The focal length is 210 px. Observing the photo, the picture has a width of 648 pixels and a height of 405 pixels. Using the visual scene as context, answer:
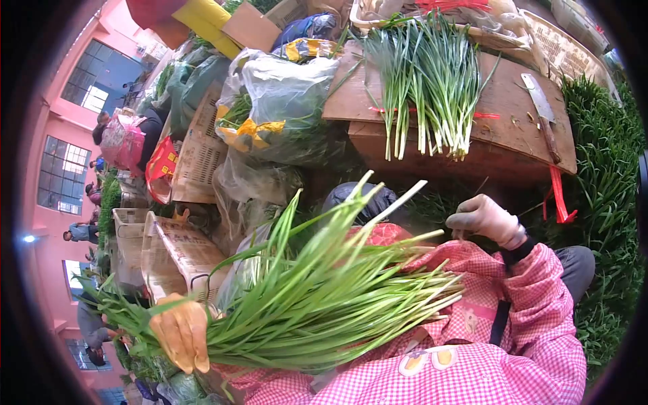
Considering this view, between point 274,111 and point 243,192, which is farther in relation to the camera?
point 243,192

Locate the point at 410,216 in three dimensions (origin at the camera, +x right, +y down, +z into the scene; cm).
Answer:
(24.0, 4.5, 65.6)

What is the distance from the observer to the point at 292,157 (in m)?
0.685

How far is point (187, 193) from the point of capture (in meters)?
0.799

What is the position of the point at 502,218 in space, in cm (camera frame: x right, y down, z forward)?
(24.6, 2.3, 23.6)

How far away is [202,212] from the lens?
1.035m

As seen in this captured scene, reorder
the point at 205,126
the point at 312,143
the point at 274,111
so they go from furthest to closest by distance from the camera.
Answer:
the point at 205,126
the point at 312,143
the point at 274,111

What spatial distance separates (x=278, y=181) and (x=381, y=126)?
1.366 feet

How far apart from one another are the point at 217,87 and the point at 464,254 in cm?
115.5

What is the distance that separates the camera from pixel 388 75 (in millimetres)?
449

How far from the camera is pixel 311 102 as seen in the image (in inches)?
21.61

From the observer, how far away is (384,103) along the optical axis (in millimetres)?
457

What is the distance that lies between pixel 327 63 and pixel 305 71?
0.108 meters

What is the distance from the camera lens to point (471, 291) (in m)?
0.293

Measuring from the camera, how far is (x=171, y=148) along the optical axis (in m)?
0.766

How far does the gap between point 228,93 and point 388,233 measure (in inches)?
28.65

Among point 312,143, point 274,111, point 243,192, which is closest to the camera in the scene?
point 274,111

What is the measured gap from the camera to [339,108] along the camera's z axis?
1.673ft

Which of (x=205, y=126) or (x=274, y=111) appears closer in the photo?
(x=274, y=111)

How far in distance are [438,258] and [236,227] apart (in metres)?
0.826

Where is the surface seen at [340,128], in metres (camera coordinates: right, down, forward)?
(0.011, -0.235, 0.630)

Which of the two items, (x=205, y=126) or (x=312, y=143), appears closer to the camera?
(x=312, y=143)

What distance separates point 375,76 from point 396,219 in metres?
0.449
